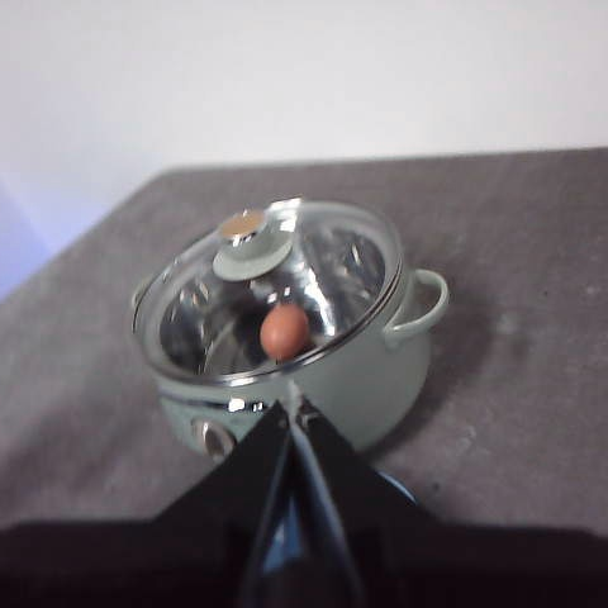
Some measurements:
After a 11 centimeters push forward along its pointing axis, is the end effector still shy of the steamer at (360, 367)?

Yes.

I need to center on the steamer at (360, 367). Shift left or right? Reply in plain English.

Right, that's it.

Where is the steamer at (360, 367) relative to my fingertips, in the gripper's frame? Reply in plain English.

It's 5.0 centimeters to the right, 12.5 centimeters down and 25.8 centimeters forward.

